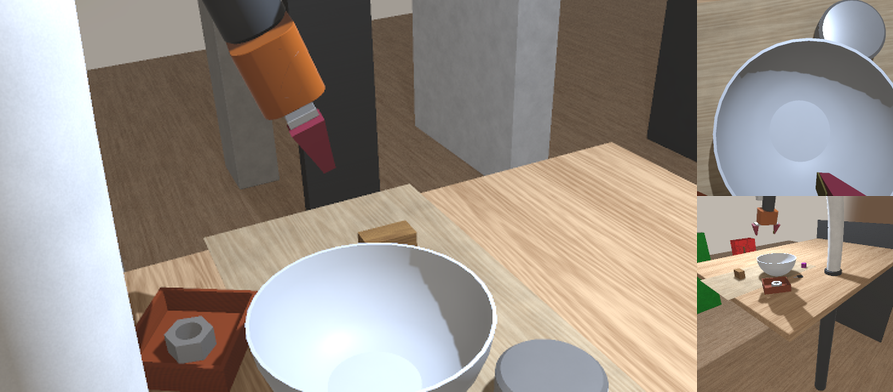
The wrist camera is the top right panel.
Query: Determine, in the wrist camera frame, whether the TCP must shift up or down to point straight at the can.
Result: up
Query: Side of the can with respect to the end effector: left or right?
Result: right
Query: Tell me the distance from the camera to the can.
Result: about 306 mm
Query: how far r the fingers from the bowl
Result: about 211 mm
